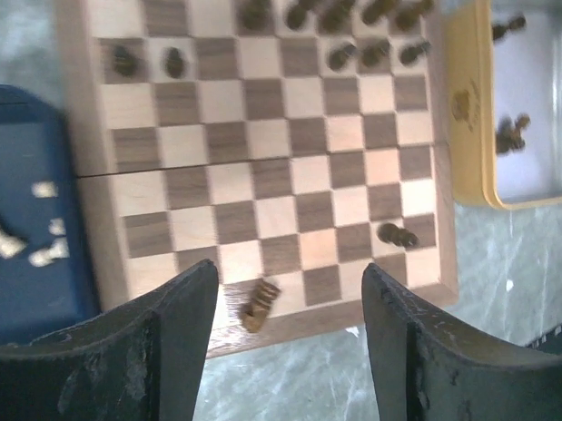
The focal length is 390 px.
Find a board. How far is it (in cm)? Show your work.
Position in the image: (251, 161)
Edge pixels: (79, 181), (448, 156)
Span in the image = √((448 - 79)² + (181 - 156)²) = 370 px
True span ≈ 28.5 cm
Depth = focal length × true span / span in the image = 390 × 28.5 / 370 = 30.0 cm
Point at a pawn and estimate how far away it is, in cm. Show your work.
Position in the image: (392, 235)
Edge pixels: (377, 230), (418, 241)
Span in the image = √((418 - 377)² + (241 - 230)²) = 42 px
True span ≈ 3.5 cm
Depth = focal length × true span / span in the image = 390 × 3.5 / 42 = 32.5 cm
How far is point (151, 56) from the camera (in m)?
0.264
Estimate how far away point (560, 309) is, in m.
0.426
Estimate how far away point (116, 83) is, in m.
0.259
